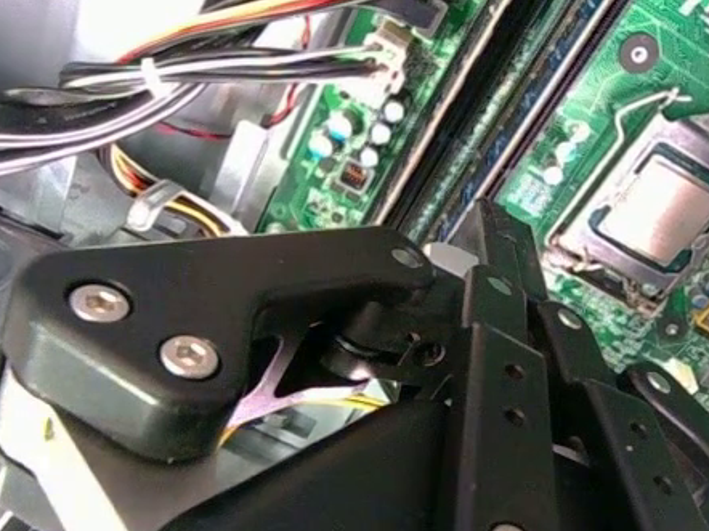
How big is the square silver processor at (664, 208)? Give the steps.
Physical span ≈ 3.2 cm
Edges: (637, 253), (687, 172)
Span in the image = sqrt((687 - 637)^2 + (253 - 172)^2) = 95 px
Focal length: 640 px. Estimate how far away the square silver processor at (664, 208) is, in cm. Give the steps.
Depth = focal length * physical span / span in the image = 640 * 3.2 / 95 = 21.6 cm
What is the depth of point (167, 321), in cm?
7.7
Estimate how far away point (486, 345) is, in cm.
9.7
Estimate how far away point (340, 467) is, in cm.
7.4
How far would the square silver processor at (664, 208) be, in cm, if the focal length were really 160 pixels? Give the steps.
Depth = focal length * physical span / span in the image = 160 * 3.2 / 95 = 5.4 cm
